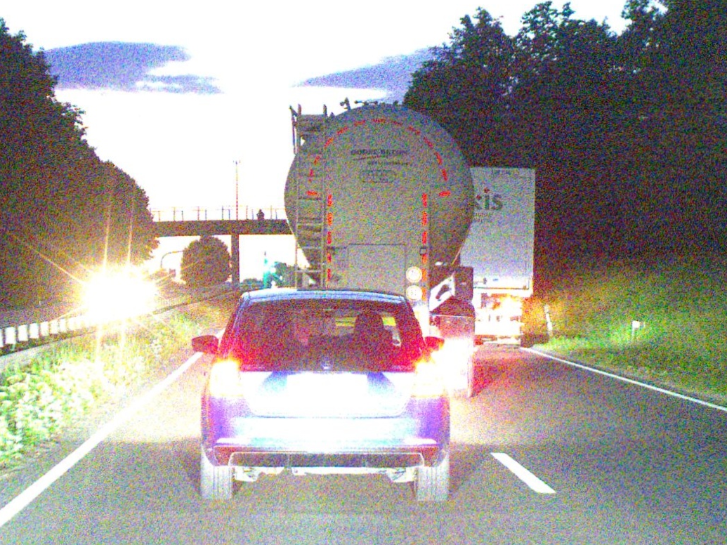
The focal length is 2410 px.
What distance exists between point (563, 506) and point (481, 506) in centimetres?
57

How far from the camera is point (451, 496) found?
608 inches

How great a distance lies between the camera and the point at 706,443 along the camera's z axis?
2310 cm

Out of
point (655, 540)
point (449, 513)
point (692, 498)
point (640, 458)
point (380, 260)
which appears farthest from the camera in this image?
point (380, 260)

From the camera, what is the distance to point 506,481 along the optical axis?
1824 cm

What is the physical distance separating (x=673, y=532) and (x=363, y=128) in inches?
625

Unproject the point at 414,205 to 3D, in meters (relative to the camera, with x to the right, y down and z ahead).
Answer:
(0.63, -0.84, 30.24)

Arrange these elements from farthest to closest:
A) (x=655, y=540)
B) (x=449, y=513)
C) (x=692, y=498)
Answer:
(x=692, y=498), (x=449, y=513), (x=655, y=540)

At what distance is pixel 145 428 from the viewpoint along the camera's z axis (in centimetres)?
2433

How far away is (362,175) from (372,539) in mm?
16480

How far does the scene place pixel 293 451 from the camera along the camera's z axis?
14.9 meters

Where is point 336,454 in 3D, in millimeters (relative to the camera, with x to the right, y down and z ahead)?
(-170, 1122, 14893)

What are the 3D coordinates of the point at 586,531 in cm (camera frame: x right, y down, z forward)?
(136, 158, 1476)

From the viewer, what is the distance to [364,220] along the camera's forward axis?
30.2m

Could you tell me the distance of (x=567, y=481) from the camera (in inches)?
727

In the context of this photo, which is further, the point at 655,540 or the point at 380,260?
the point at 380,260

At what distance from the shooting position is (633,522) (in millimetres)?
15283

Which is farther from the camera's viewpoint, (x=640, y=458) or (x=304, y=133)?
(x=304, y=133)

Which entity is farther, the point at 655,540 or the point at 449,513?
the point at 449,513

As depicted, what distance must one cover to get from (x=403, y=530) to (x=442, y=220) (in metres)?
15.6

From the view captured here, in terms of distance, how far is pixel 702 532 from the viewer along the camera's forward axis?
14.8 meters

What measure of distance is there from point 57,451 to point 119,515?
17.6ft

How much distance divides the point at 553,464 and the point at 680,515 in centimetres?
421
